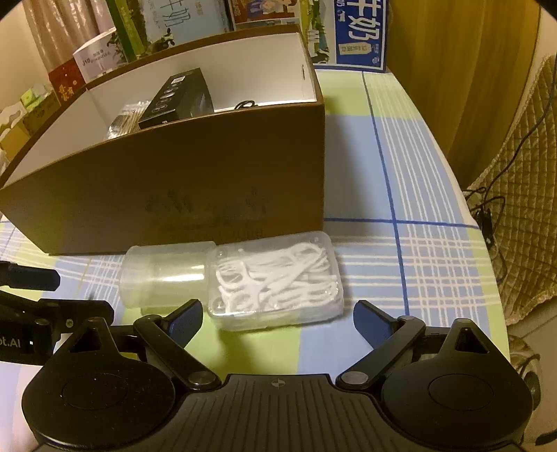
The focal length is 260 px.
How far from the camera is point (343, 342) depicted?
158 millimetres

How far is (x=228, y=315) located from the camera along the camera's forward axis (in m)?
0.158

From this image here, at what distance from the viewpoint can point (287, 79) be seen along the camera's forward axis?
0.987 feet

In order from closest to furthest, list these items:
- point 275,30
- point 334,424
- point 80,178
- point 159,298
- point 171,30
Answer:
point 334,424, point 80,178, point 159,298, point 275,30, point 171,30

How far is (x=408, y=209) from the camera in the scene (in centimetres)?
21.0

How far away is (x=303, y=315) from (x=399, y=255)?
0.300 ft

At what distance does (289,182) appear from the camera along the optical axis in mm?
143

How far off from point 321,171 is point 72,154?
152 mm

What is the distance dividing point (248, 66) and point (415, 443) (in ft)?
1.220

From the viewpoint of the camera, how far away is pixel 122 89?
0.957 ft

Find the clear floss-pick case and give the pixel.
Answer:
(279,279)

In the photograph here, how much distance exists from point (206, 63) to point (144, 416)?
1.197ft

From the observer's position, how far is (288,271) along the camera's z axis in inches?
6.52

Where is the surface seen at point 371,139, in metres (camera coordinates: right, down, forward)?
(0.106, -0.114, 0.268)

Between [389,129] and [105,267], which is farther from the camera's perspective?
[389,129]

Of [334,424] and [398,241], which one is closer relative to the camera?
[334,424]

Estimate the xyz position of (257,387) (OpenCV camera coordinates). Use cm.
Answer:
(-0.5, 3.5, 5.4)

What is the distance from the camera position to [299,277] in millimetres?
162
